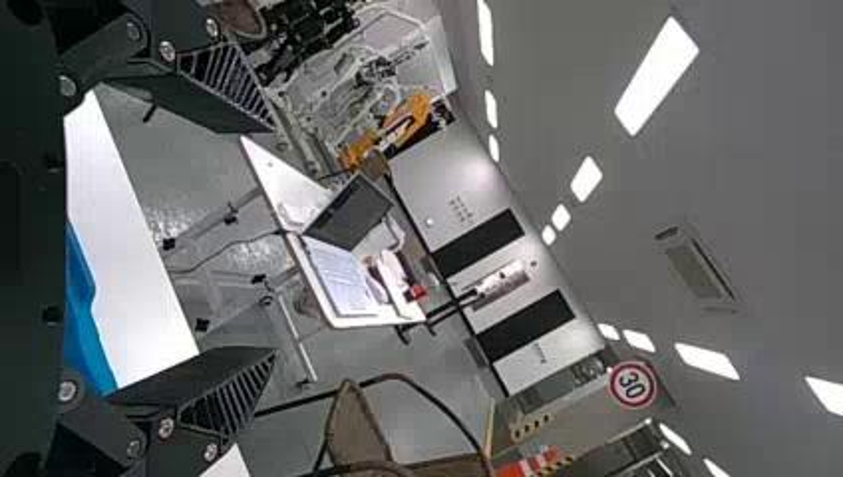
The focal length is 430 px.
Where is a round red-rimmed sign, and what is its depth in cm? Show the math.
Pixel: (633, 386)
Endpoints: (611, 385), (657, 385)
Span in pixels = 657 - 611 = 46 px
Physical span ≈ 46.3 cm
Distance from the camera = focal length × physical span / span in pixels = 430 × 46.3 / 46 = 432.8 cm
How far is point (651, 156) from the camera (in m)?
3.626
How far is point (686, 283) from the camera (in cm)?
407.9
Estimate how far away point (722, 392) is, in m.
4.942
